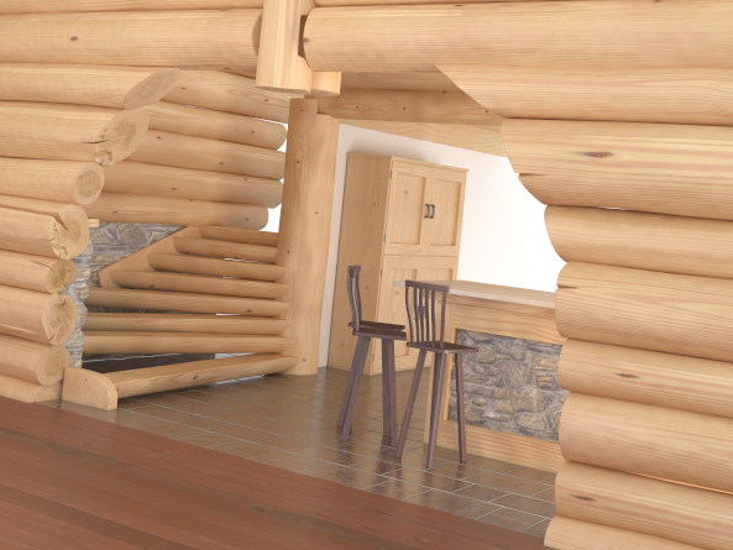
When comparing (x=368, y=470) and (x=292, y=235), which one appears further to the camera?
(x=292, y=235)

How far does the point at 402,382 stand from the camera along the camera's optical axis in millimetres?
11783

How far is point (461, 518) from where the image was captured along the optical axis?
6.79 meters

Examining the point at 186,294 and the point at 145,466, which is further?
the point at 186,294

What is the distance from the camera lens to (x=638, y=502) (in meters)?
6.21

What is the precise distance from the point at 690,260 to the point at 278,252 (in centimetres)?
615

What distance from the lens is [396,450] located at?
825cm

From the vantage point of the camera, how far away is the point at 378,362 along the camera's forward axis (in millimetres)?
12172

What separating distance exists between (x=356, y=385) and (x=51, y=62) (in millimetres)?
3662

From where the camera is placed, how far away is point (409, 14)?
703 centimetres

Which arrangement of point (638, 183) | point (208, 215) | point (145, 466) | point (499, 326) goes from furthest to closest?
point (208, 215) > point (499, 326) > point (145, 466) > point (638, 183)

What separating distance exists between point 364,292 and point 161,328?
2466 millimetres

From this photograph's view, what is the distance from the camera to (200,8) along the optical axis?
8.14 metres

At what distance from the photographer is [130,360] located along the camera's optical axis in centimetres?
1146

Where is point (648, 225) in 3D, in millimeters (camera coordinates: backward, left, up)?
(-6287, -1609, 285)

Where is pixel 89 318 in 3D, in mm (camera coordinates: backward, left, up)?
(-10165, 2568, -399)

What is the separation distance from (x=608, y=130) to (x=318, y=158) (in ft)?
18.2

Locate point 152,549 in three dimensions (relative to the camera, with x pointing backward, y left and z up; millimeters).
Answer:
(-5645, 1086, -1388)

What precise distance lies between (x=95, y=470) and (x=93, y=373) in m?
2.04

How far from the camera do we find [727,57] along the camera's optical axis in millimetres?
5972

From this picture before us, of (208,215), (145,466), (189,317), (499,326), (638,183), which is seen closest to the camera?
(638,183)

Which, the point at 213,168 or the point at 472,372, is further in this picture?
the point at 213,168

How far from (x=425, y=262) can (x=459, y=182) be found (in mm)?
1186
